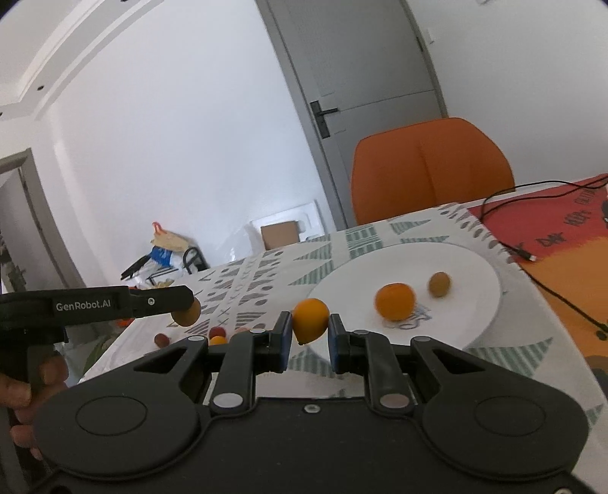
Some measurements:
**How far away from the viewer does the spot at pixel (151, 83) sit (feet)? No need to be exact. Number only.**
5

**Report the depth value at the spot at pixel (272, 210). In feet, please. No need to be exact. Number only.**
6

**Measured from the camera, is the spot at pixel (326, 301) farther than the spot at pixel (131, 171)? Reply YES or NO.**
NO.

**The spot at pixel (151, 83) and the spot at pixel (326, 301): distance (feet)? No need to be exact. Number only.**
7

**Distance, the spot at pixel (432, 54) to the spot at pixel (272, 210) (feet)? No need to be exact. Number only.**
5

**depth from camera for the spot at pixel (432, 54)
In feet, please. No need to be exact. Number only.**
4

